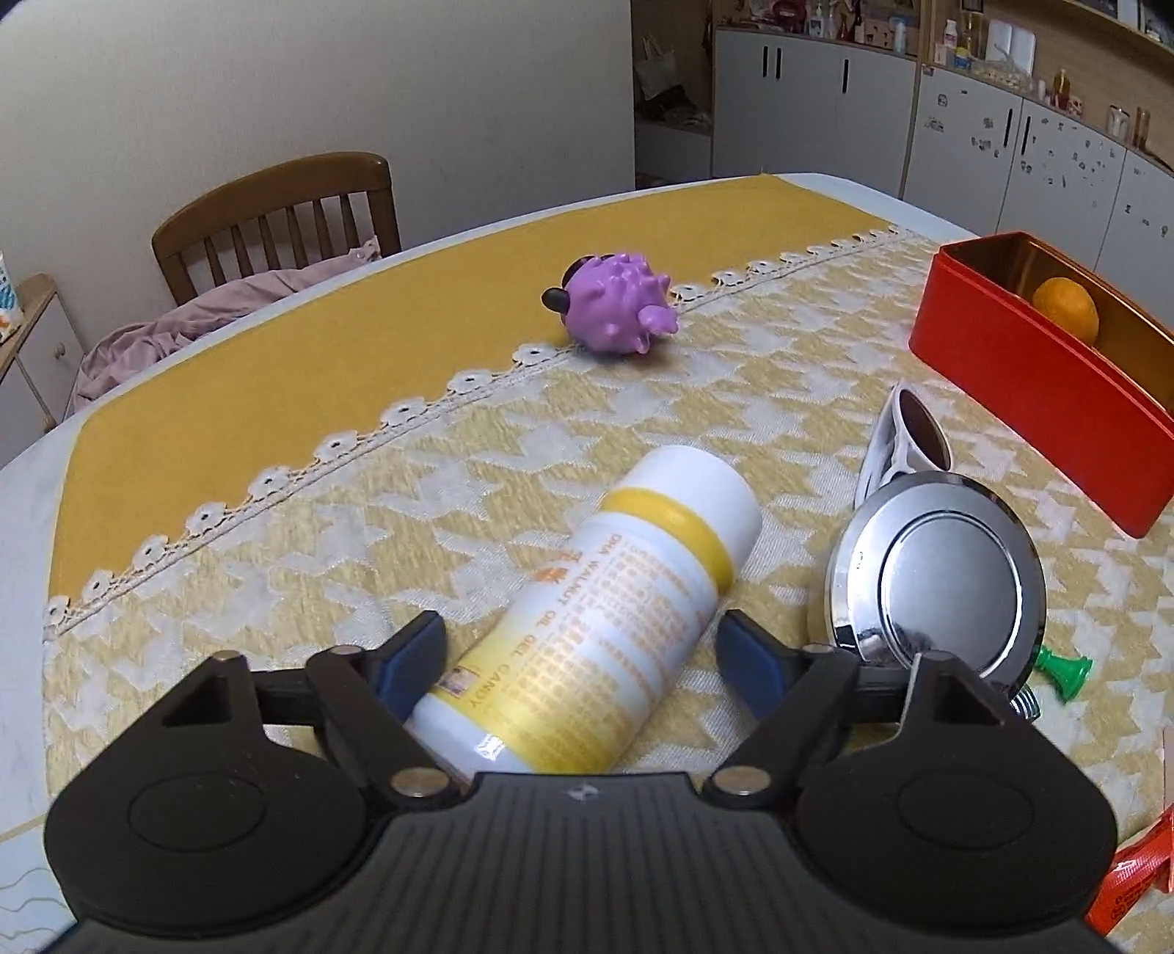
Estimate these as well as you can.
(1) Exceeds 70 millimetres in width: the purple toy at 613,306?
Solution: no
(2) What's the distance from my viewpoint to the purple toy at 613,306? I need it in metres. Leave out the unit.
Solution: 0.234
